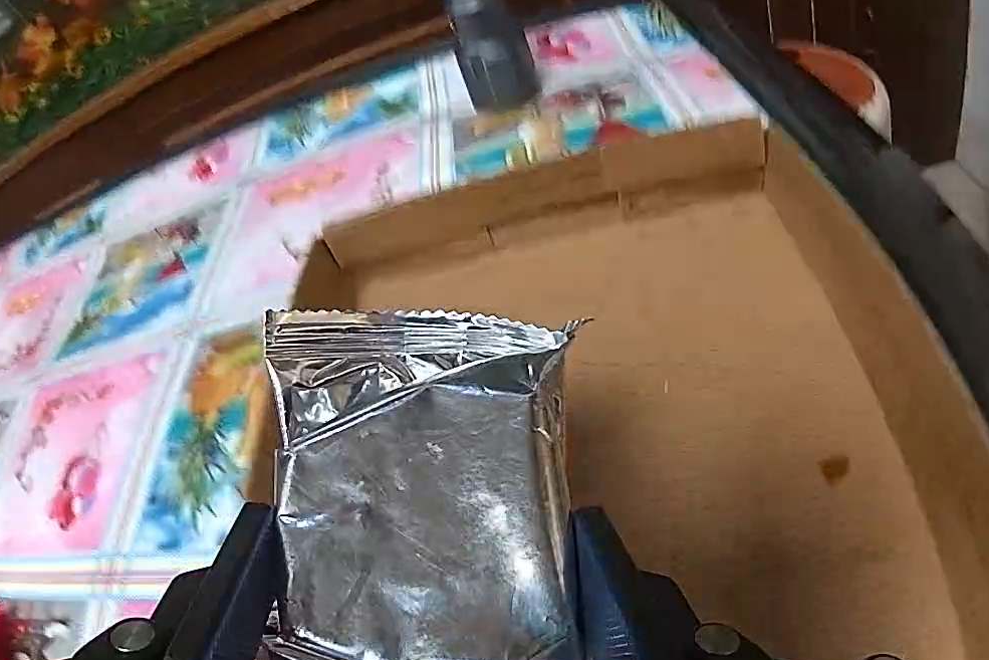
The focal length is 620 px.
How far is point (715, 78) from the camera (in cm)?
31.5
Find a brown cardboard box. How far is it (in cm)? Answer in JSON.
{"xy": [782, 443], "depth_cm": 16.8}
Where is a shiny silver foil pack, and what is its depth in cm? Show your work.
Location: (420, 430)
Edges: (278, 518), (567, 518)
Size in pixels = 567 − 278 = 289 px
True size ≈ 5.3 cm
Depth = focal length × true size ÷ size in pixels = 620 × 5.3 ÷ 289 = 11.4 cm
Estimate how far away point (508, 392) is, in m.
0.12
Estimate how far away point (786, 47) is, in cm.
72.4
